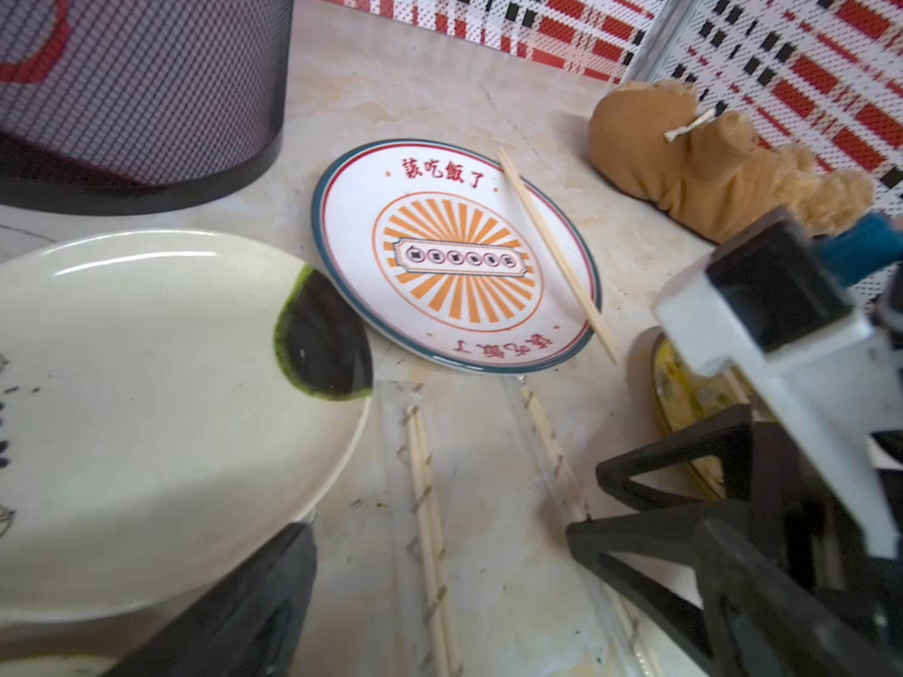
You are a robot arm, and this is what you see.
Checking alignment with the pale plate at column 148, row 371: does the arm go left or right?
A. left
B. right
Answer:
A. left
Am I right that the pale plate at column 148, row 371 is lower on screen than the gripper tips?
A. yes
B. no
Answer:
B. no
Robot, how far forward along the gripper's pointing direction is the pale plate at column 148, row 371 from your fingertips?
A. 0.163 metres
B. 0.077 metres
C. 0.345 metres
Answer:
B. 0.077 metres
